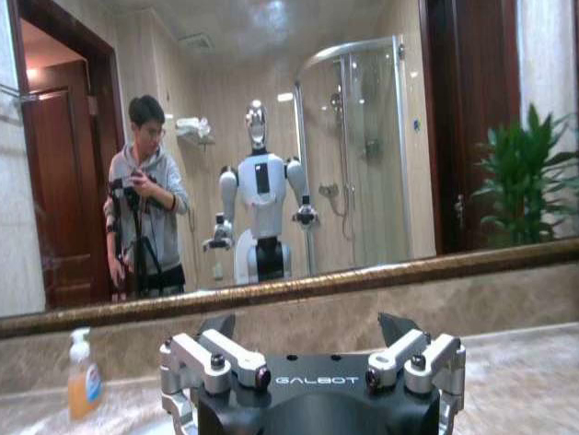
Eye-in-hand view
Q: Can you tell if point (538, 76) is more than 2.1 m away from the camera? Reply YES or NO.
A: NO
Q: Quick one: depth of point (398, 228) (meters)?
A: 2.57 m
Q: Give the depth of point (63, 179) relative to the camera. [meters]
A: 2.15 m
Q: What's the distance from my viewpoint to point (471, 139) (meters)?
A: 1.55 m
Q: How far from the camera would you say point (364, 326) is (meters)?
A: 0.79 m
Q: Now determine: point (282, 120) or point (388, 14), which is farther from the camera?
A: Point (282, 120)
